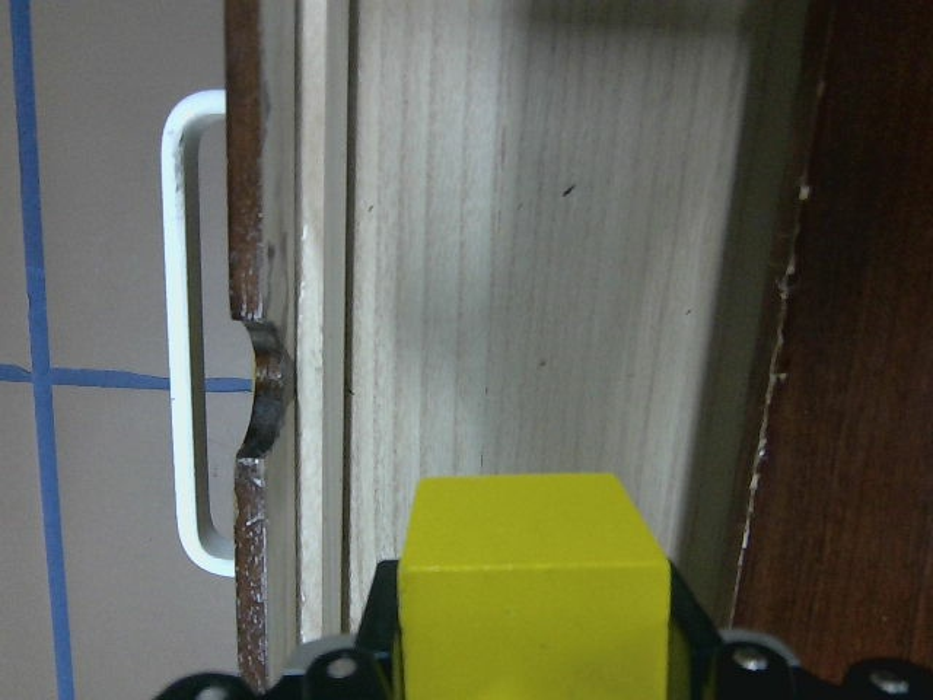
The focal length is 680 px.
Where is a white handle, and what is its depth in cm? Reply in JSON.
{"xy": [198, 110], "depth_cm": 20.8}
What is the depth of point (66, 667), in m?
0.418
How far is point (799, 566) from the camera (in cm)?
18.6
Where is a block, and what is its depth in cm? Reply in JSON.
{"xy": [535, 576], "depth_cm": 12.5}
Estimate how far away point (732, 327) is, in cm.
26.0
